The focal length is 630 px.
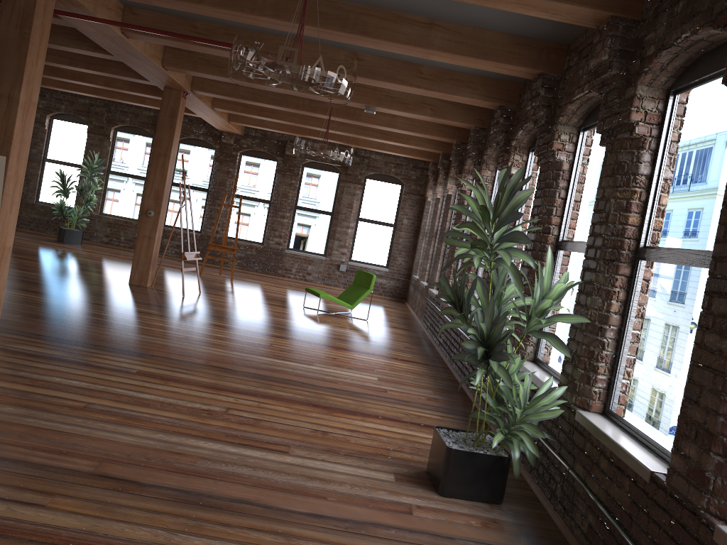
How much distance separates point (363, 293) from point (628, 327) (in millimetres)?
6957

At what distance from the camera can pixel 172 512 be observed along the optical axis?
307 cm

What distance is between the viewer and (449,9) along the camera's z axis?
5.06 metres

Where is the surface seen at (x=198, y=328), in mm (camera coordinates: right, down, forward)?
(-1958, 1006, 7459)

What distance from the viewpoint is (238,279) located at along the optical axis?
1302 cm

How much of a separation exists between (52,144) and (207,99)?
5.95 meters

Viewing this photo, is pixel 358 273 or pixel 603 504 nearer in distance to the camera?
pixel 603 504

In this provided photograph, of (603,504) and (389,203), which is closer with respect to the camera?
(603,504)

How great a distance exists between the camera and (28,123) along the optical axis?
548 centimetres

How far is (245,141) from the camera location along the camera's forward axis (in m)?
14.4

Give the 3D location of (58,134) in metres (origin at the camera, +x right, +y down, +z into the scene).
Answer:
(-7.07, -2.53, 14.59)

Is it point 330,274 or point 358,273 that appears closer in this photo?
point 358,273

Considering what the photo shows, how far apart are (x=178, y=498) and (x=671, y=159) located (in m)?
3.31

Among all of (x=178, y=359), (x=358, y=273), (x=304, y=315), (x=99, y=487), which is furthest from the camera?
(x=358, y=273)

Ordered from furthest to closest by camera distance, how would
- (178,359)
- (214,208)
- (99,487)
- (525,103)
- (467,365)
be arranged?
(214,208), (467,365), (525,103), (178,359), (99,487)

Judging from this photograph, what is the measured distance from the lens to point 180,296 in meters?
9.51

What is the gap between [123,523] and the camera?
9.49ft

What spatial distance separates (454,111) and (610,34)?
4403 mm

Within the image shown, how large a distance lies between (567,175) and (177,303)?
5.80 meters

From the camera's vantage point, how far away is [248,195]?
14712mm

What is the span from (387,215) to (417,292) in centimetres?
269

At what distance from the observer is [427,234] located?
14.1 meters

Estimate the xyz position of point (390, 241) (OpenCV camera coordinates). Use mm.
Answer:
(642, -43, 14775)
